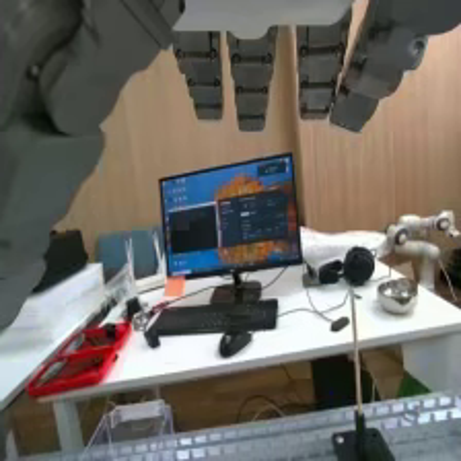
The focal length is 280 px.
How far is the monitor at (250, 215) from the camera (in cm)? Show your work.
Physical span ≈ 53.7 cm
Edges: (163, 224), (298, 211)
Span in pixels = √((298 - 163)² + (224 - 211)²) = 136 px
Depth = focal length × physical span / span in pixels = 280 × 53.7 / 136 = 110.6 cm
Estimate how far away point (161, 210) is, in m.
1.153
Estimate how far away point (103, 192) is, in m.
2.817
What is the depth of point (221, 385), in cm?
195.0
